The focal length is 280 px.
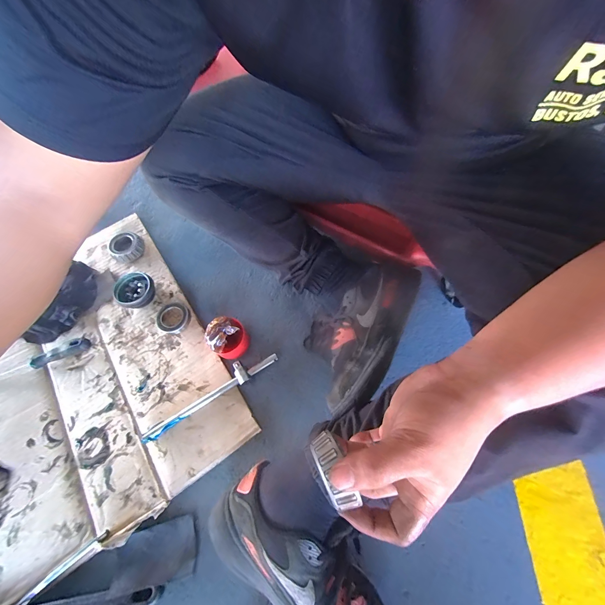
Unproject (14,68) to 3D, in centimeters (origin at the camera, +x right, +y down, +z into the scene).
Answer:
(-17.5, -14.2, 16.7)

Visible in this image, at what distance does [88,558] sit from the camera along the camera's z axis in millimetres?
388

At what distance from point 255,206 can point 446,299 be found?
38.9cm

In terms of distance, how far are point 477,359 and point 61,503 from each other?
1.958 ft

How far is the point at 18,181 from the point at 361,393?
0.402m

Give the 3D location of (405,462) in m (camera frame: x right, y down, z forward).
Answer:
(0.065, 0.101, 0.173)

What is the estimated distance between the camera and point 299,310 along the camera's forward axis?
53.2cm

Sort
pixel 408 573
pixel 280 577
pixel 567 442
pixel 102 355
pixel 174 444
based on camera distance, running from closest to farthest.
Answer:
1. pixel 567 442
2. pixel 280 577
3. pixel 408 573
4. pixel 174 444
5. pixel 102 355

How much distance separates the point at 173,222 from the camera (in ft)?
2.084

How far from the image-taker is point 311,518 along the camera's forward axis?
0.310 meters

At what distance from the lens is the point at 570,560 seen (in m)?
0.363

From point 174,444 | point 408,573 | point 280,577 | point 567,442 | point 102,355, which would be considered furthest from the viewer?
point 102,355

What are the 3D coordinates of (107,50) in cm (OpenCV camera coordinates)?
(-11.5, -14.8, 16.2)

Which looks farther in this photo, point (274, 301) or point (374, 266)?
point (274, 301)

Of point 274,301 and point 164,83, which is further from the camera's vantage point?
point 274,301

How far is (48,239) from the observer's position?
24.4cm

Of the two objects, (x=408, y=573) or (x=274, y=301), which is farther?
(x=274, y=301)

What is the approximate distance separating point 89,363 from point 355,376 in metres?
0.477

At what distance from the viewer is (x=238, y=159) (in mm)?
406

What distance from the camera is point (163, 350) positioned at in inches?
19.86

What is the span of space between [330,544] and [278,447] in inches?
5.94

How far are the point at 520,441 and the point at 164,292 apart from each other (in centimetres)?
58.5

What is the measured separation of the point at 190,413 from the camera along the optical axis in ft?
1.481
